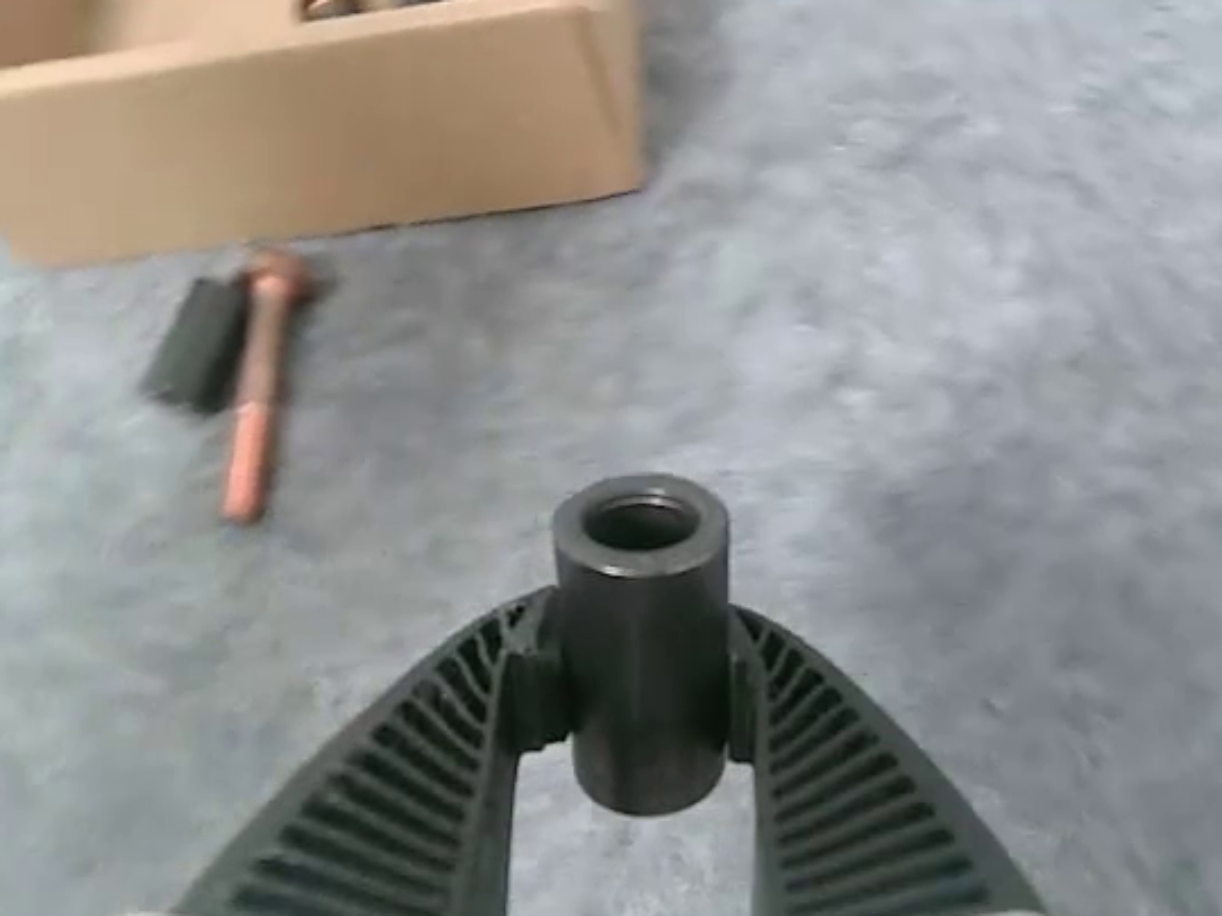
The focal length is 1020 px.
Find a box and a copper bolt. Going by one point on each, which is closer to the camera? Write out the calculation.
Box: at (150, 105), depth ≈ 24.3 cm
Copper bolt: at (277, 275), depth ≈ 27.2 cm
Comparison: 24.3 < 27.2
Closer to the camera: box
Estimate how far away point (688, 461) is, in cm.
24.8
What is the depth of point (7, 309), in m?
0.299
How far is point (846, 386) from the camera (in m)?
0.249
